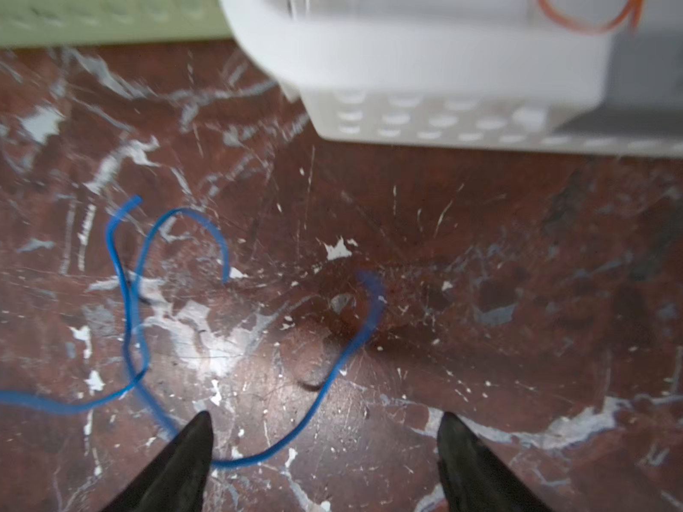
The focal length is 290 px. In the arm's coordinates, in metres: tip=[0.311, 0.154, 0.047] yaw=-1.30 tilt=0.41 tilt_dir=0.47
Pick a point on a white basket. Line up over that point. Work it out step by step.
White basket: at (482, 77)
Going straight down, the gripper lands at: (333, 365)
Offset right in the picture: about 0.029 m
Offset up in the picture: about 0.081 m
Picture right, in the arm's axes = (cos(yaw), sin(yaw)) = (cos(-1.30), sin(-1.30)) = (0.267, -0.964)
Picture up, in the arm's axes = (-sin(yaw), cos(yaw)) = (0.964, 0.267)
Move = offset right * picture right + offset up * picture up = 0.029 * (0.267, -0.964) + 0.081 * (0.964, 0.267) = (0.086, -0.006) m
New position = tip + move = (0.311, 0.154) + (0.086, -0.006) = (0.397, 0.148) m
Length of the move = sqrt(0.086^2 + (-0.006)^2) = 0.086 m
Already lined up (within 0.02 m)? 0.086 >= 0.02, so no
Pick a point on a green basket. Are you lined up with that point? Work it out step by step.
Green basket: at (90, 16)
Going straight down, the gripper lands at: (333, 365)
Offset right in the picture: about -0.097 m
Offset up in the picture: about 0.138 m
Picture right, in the arm's axes = (cos(yaw), sin(yaw)) = (cos(-1.30), sin(-1.30)) = (0.267, -0.964)
Picture up, in the arm's axes = (-sin(yaw), cos(yaw)) = (0.964, 0.267)
Move = offset right * picture right + offset up * picture up = -0.097 * (0.267, -0.964) + 0.138 * (0.964, 0.267) = (0.107, 0.130) m
New position = tip + move = (0.311, 0.154) + (0.107, 0.130) = (0.418, 0.284) m
Length of the move = sqrt(0.107^2 + 0.130^2) = 0.168 m
Lined up (within 0.02 m)? 0.168 >= 0.02, so no
